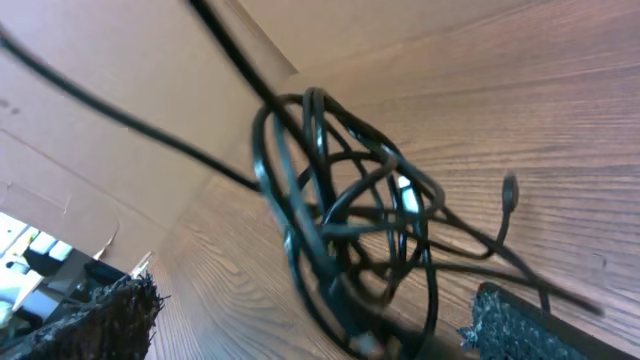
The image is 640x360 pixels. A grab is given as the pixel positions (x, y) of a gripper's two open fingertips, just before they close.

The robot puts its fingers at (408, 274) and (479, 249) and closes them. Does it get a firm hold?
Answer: Yes

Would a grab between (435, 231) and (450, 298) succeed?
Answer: No

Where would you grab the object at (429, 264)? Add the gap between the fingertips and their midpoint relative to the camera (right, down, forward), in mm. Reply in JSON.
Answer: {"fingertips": [[407, 250], [458, 281]], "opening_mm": 65, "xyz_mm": [110, 83, 314]}

